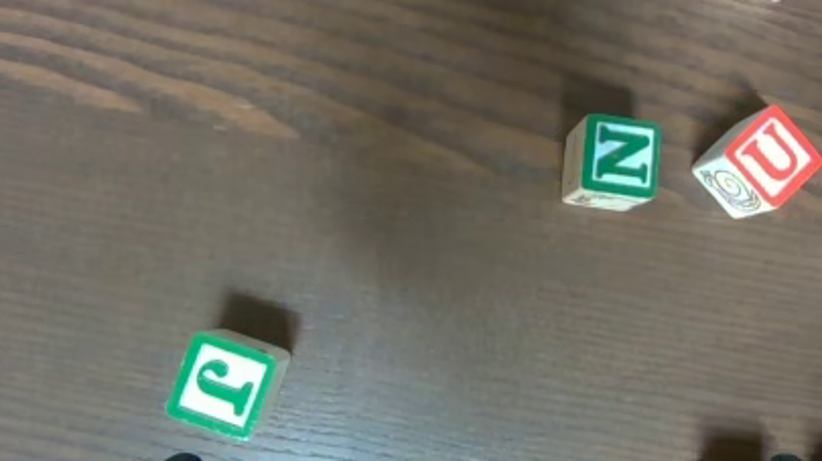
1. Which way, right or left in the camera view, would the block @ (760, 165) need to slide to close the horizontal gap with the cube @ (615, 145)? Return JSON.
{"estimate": "left"}
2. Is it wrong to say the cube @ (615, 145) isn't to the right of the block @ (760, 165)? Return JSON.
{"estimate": "no"}
